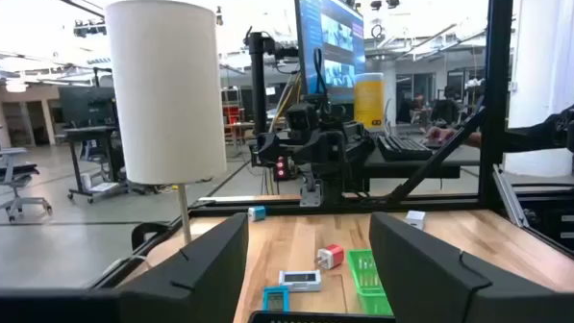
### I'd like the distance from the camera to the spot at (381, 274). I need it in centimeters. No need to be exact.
~10 cm

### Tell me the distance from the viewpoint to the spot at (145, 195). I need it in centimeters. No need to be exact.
~398 cm

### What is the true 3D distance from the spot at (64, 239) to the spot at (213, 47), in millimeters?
~3063 mm

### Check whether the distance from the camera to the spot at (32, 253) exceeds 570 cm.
no

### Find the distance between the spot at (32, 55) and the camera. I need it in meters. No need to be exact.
~4.49 m

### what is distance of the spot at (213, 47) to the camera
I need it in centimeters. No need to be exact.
~47 cm

